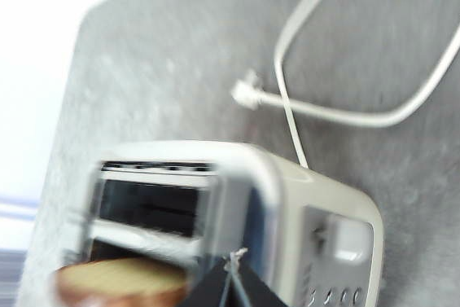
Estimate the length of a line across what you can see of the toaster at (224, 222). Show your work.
True size ≈ 27.5 cm
Endpoints: (88, 184), (381, 266)
Size in the image = √((381 − 88)² + (266 − 184)²) = 304 px
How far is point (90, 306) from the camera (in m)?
0.228
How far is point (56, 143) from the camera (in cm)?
89.5
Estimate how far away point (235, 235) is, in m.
0.225
